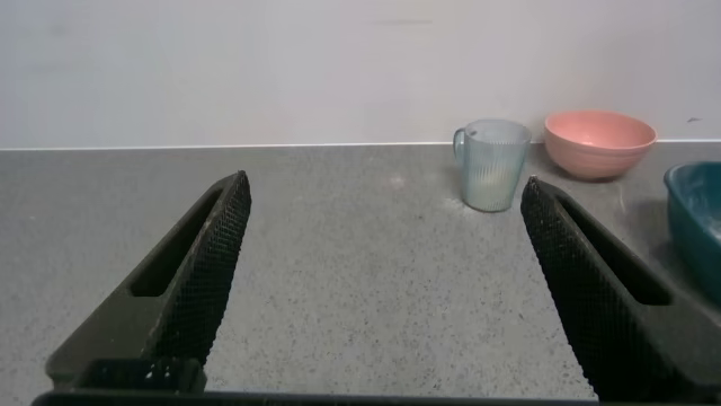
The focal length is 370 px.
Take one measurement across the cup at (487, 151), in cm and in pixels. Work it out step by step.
Physical size: about 12.7 cm
Edges: (472, 206), (497, 120)
Size in pixels = sqrt((497 - 472)^2 + (206 - 120)^2) = 90 px
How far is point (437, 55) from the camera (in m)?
0.62
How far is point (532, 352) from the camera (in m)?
0.33
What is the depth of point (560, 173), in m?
0.58
